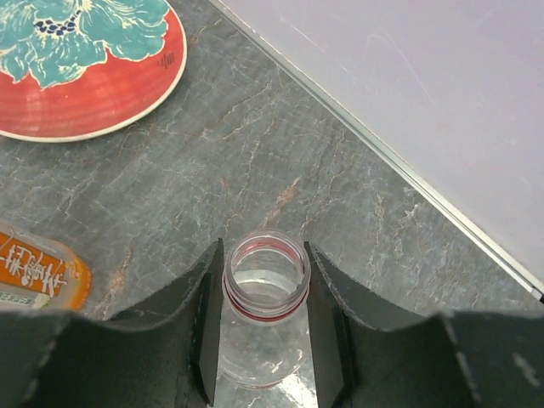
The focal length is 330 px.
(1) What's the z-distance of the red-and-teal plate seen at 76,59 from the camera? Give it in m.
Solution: 0.329 m.
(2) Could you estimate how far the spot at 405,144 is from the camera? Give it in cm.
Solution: 35.6 cm.
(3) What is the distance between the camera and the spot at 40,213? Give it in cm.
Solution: 27.8 cm.
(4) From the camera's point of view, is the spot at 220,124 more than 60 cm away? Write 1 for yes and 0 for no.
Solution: 0
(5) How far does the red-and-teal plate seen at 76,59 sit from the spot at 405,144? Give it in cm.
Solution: 34.9 cm.
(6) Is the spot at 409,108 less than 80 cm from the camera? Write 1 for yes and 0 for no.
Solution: 1
